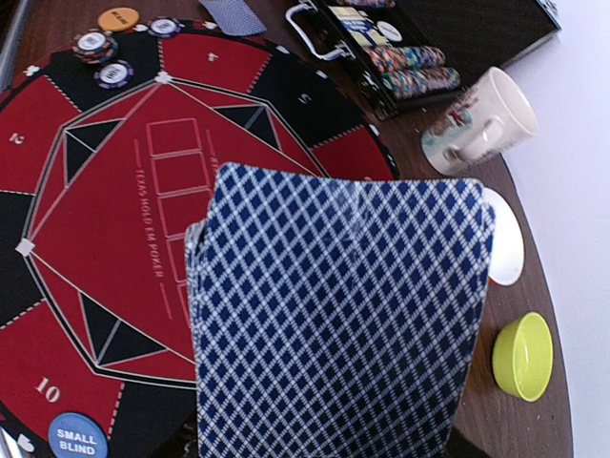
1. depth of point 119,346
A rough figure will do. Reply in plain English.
Somewhere near 200 mm.
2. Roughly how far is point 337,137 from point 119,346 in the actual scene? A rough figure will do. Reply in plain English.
I'd say 291 mm.
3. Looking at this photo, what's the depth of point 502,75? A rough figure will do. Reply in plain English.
317 mm from the camera.
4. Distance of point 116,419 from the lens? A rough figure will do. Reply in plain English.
Somewhere near 180 mm.
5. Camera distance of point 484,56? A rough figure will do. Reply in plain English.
431 mm.
